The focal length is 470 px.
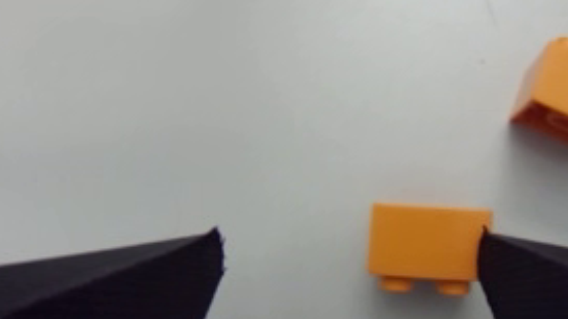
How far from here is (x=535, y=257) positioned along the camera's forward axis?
0.08m

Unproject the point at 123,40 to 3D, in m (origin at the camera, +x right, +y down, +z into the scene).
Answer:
(-0.068, -0.048, 0.184)

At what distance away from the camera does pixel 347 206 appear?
0.504 feet

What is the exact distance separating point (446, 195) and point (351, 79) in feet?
0.17

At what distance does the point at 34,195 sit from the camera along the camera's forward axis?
0.19 metres

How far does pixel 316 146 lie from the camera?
6.23 inches

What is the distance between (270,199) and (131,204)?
0.185ft

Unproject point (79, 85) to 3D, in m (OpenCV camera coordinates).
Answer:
(-0.089, -0.030, 0.188)

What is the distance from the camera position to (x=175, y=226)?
0.17m

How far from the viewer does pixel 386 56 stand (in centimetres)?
15.5

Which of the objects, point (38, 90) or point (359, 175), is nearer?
point (359, 175)

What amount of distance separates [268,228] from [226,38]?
71 mm

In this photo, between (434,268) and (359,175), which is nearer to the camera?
(434,268)

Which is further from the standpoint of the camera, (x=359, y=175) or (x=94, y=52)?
(x=94, y=52)

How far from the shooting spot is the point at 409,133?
0.15 metres

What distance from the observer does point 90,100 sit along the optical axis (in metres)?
0.18

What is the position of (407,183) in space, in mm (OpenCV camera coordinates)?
(40, 8, 149)

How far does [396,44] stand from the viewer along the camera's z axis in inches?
6.06

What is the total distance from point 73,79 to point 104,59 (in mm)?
18

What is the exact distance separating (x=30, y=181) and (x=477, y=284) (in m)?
0.19

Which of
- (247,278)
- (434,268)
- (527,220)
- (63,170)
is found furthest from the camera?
(63,170)

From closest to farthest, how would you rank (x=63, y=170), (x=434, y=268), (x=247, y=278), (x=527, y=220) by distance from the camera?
1. (x=434, y=268)
2. (x=527, y=220)
3. (x=247, y=278)
4. (x=63, y=170)

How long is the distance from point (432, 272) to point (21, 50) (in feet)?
0.67
